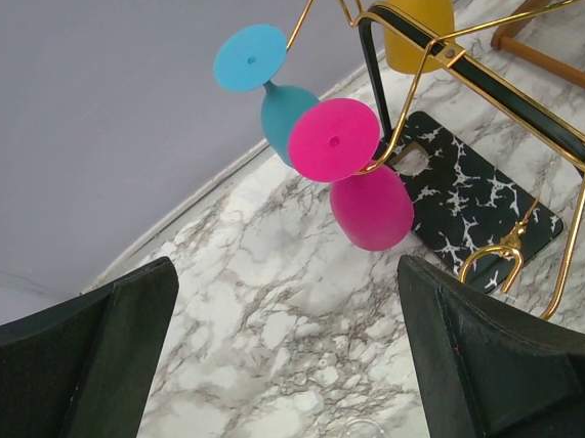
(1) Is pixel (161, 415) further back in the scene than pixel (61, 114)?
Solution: Yes
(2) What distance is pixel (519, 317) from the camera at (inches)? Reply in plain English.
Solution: It's 3.4 inches away.
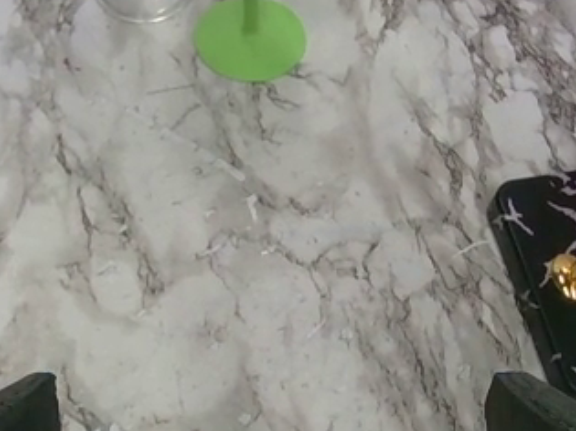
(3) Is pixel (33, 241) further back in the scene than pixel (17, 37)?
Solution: No
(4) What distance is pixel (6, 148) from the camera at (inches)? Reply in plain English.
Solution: It's 17.6 inches away.
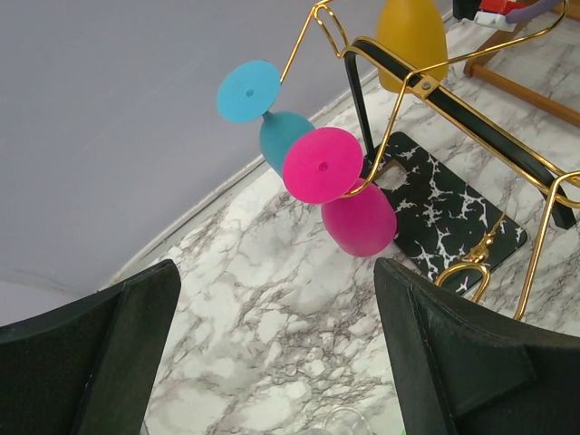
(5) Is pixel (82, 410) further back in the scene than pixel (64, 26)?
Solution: No
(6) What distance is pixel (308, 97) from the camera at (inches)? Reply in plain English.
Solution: It's 26.3 inches away.
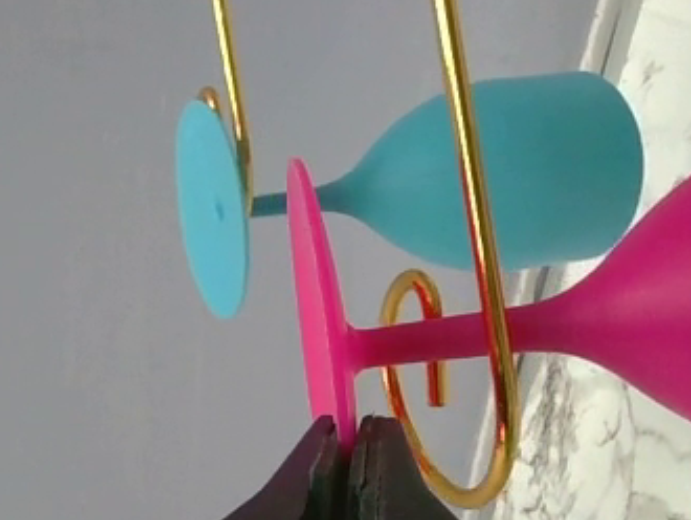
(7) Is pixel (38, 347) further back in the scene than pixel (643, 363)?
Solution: Yes
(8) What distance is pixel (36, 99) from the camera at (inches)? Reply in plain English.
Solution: It's 16.8 inches away.
